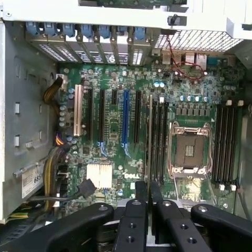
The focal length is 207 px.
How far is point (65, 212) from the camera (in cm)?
37.2
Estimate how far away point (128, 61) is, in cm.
33.2
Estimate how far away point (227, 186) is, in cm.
36.7
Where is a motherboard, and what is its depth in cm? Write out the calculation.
Location: (135, 131)
Edge pixels: (56, 136), (239, 134)
Span in pixels = √((239 - 56)² + (136 - 134)²) = 183 px
Actual span ≈ 31.6 cm
Distance from the camera = focal length × actual span / span in pixels = 207 × 31.6 / 183 = 35.7 cm
